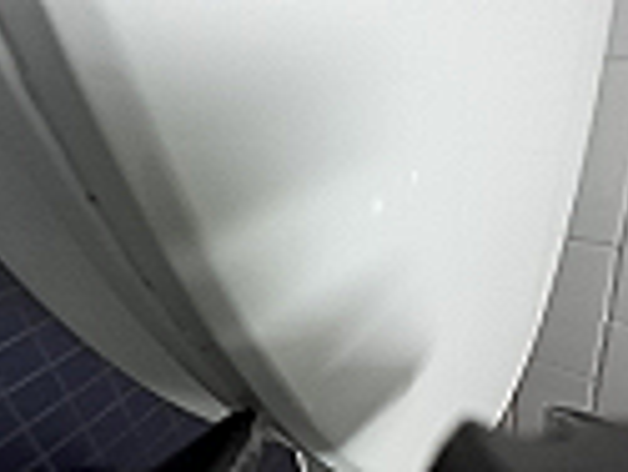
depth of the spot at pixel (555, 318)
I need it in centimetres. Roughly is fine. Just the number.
48
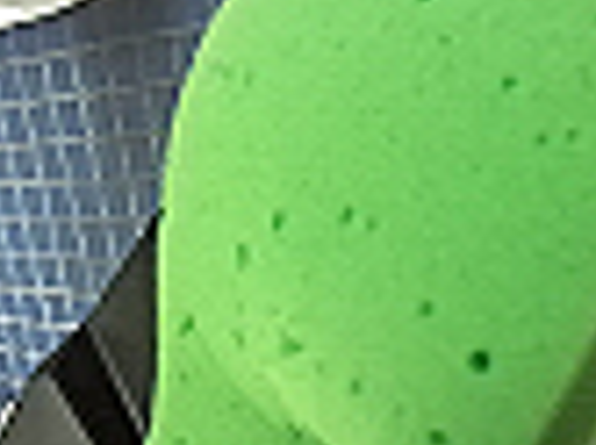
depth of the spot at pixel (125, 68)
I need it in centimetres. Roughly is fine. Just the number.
70
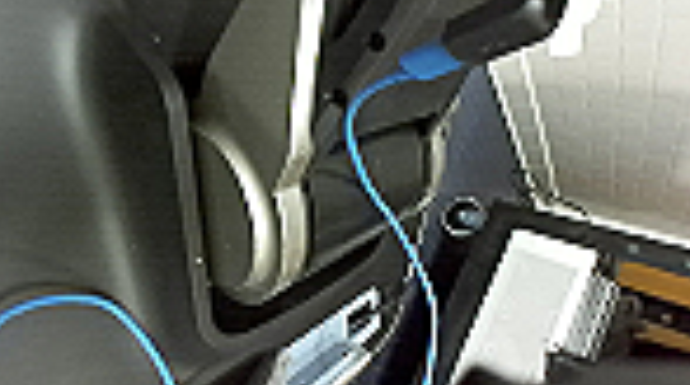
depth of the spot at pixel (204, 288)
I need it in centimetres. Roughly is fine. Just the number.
26
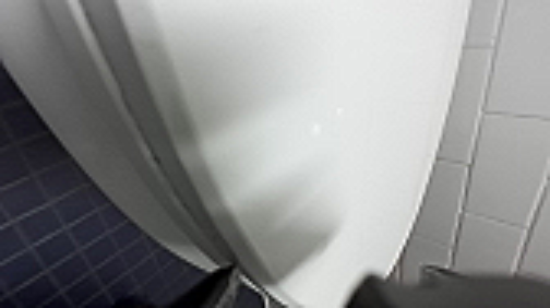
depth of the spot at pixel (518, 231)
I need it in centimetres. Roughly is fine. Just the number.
42
